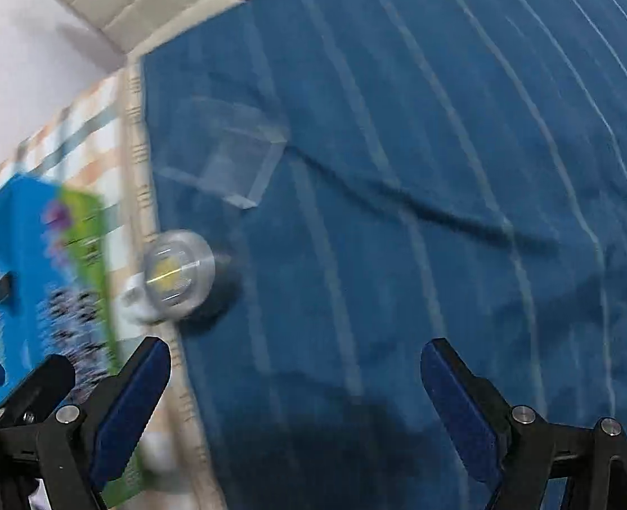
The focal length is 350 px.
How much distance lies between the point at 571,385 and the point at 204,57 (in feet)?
1.38

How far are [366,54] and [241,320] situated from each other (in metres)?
0.23

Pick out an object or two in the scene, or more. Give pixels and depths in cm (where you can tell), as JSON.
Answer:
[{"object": "clear box", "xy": [221, 160]}, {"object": "white case", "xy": [137, 301]}, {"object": "silver container", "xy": [179, 281], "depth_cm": 21.9}, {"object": "cloth", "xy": [494, 174], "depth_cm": 20.7}]

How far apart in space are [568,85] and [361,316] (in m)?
0.24

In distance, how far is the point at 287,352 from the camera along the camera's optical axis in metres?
0.24

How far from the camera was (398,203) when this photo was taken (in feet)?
0.74

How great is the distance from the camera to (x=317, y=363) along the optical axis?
23.2cm

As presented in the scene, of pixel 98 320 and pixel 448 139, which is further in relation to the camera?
pixel 98 320

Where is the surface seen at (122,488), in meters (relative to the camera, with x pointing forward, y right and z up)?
(0.240, -0.178, -0.227)

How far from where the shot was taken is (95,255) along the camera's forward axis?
0.993 feet

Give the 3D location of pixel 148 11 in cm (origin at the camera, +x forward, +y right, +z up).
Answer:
(71.3, -45.1, 68.3)

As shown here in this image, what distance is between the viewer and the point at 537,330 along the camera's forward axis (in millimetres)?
188

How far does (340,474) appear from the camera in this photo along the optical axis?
216mm

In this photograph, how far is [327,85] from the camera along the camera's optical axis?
250 millimetres

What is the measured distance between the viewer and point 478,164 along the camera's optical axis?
211 mm

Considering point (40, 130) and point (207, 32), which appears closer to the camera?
point (207, 32)

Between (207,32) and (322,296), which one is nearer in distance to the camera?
(322,296)

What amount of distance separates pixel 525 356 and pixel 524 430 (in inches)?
6.13
